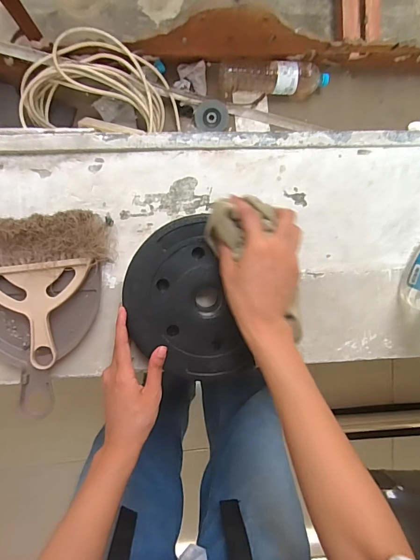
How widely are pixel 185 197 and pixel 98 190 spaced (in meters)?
0.105

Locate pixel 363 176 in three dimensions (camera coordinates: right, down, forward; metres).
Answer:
(0.193, -0.131, 0.466)

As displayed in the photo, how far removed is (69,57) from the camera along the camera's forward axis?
3.238ft

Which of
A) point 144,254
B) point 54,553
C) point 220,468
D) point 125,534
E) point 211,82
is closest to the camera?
point 54,553

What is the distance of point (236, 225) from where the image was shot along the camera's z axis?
381mm

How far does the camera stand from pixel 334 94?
1.116 m

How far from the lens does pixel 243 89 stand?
3.479ft

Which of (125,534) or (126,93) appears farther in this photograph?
(126,93)

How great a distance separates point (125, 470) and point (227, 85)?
100.7 cm

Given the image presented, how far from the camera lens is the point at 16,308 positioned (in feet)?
1.375

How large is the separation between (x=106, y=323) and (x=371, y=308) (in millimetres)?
338

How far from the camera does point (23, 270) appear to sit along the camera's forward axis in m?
0.420

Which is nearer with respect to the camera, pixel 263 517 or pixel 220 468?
pixel 263 517

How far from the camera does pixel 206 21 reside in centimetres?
86.3

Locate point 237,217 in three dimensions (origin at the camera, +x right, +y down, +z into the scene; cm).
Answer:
(2.8, -6.3, 37.4)

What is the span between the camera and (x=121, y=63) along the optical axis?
38.61 inches

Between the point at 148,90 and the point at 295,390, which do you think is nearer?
the point at 295,390

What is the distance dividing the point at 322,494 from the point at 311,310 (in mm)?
221

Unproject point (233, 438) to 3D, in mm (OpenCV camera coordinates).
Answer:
(39, 271, 630)

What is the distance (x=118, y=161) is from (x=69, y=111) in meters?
0.803

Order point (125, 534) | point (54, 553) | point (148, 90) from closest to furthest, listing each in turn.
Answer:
point (54, 553), point (125, 534), point (148, 90)

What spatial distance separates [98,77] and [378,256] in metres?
0.885

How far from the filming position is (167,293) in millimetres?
420
